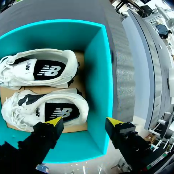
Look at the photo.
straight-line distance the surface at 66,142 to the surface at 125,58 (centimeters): 41
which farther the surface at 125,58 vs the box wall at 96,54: surface at 125,58
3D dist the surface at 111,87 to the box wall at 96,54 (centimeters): 8
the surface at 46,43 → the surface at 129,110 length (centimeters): 43
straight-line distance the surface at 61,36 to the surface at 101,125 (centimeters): 22
